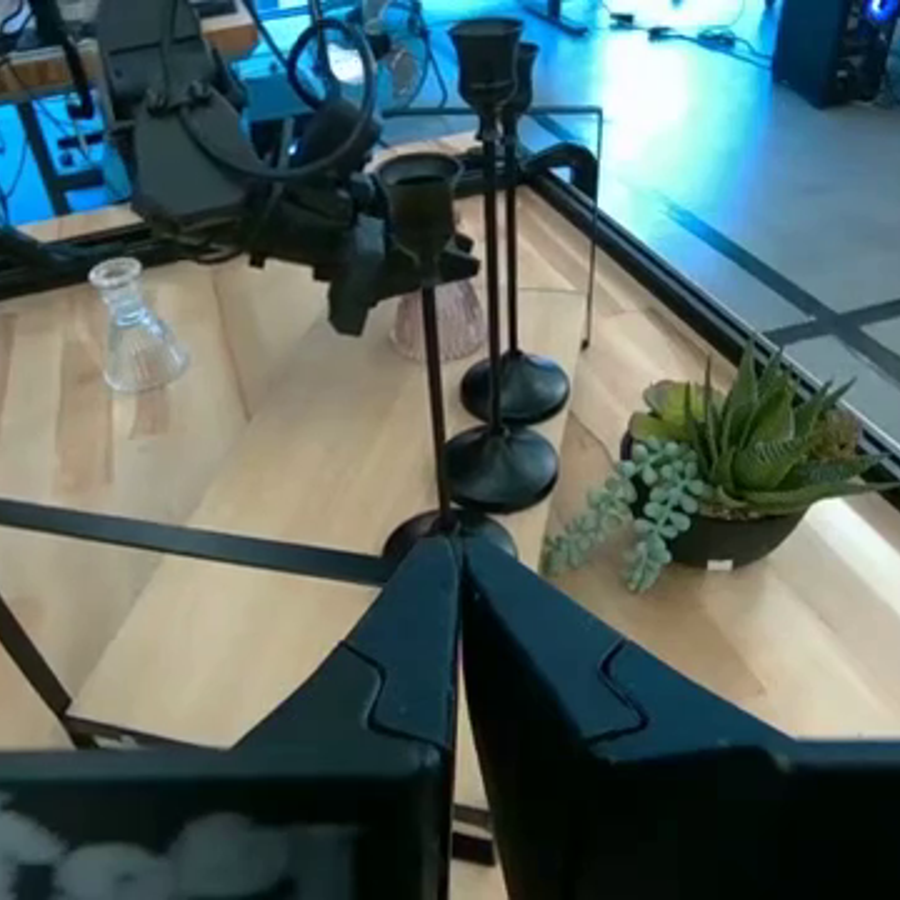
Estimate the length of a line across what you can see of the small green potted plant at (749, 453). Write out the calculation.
Real size ≈ 15.6 cm
Edges: (566, 528), (851, 413)
Apparent size = √((851 − 566)² + (528 − 413)²) = 307 px
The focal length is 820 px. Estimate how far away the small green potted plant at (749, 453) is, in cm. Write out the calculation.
Distance = focal length × real size / apparent size = 820 × 15.6 / 307 = 41.7 cm
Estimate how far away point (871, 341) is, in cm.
200.6
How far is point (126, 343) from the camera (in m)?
0.63
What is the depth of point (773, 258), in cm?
235.2
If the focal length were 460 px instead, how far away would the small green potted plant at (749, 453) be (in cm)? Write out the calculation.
Distance = focal length × real size / apparent size = 460 × 15.6 / 307 = 23.4 cm
